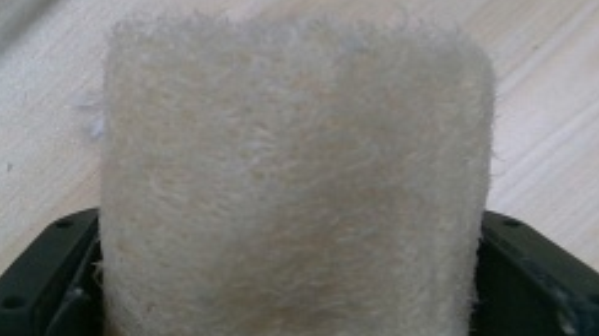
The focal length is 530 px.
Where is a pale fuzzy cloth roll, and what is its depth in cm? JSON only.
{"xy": [293, 190], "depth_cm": 6.8}
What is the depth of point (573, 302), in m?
0.068
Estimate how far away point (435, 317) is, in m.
0.077
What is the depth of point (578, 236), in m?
0.176
